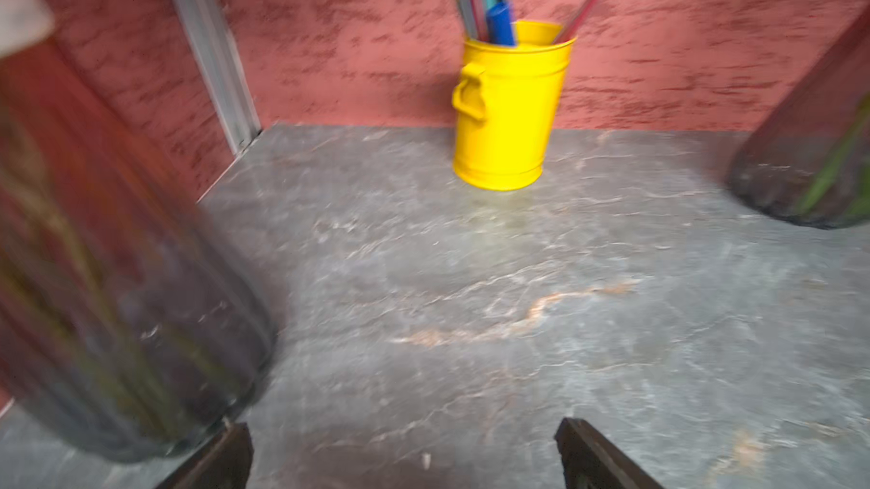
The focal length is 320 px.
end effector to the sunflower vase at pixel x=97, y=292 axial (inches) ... 1.3
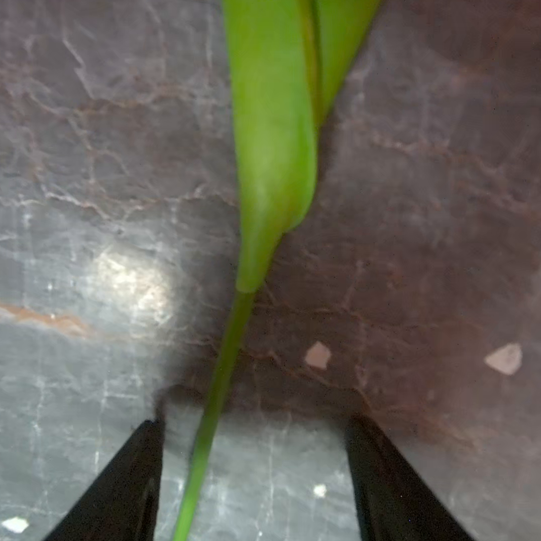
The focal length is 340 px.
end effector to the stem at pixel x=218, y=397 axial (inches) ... 0.2
